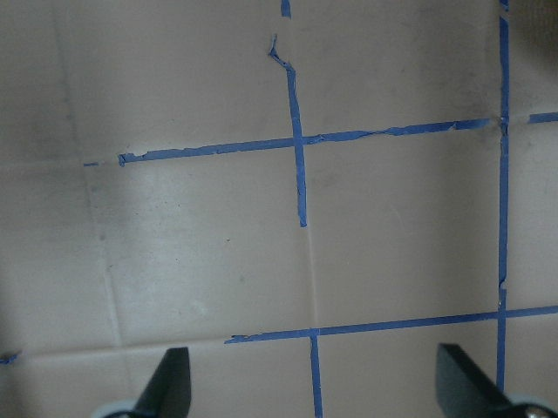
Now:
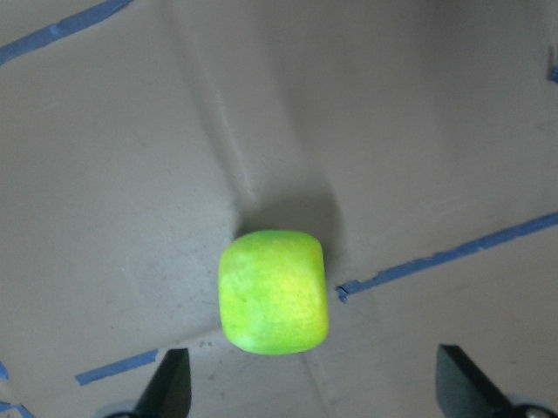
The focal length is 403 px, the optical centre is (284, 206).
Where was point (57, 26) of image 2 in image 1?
out of view
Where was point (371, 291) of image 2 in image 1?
[142, 164]
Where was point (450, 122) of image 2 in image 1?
[206, 65]
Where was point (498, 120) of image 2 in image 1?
[235, 72]
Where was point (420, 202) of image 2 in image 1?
[181, 112]
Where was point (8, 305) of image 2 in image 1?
out of view
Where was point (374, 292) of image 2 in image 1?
[144, 166]
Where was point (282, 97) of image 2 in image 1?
[106, 22]
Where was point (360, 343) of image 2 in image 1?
[129, 200]
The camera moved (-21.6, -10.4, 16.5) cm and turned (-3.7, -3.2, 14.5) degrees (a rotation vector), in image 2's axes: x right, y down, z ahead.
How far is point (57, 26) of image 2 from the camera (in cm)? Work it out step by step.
Match in image 1: out of view, so can't triangulate
Estimated depth ≈ 25.7 cm
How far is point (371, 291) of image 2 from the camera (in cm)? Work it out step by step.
Match in image 1: (142, 164)
Lens distortion: small
Corrected for the turn = (142, 164) rotated by (3.7, 3.2, -14.5) degrees = (157, 173)
Shift in x = 157 − 371 = -214 px
Pixels from centre = 157 − 284 = -127 px
Depth = (focal length × move right − pixels from centre × move ahead) ÷ shift = (403 × (-21.6) − (-127) × 16.5) ÷ (-214) = (-8704.8 − (-2095.5)) ÷ (-214) = -6609.3 ÷ (-214) = 30.9 cm
